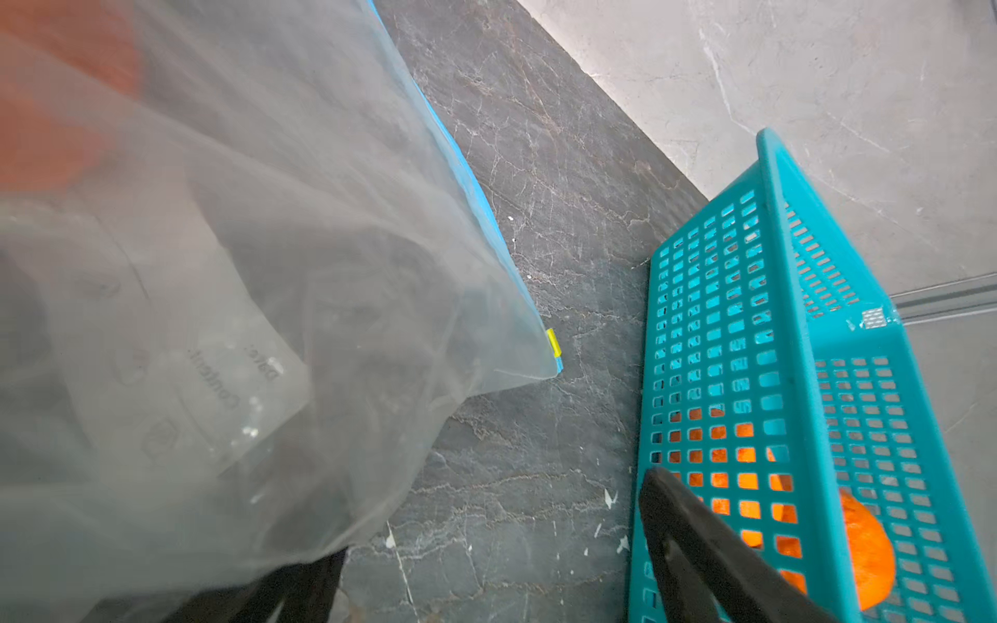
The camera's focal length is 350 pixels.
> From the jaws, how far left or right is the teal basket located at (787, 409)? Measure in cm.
12.3 centimeters right
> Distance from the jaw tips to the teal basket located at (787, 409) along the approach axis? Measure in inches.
about 2.0 inches
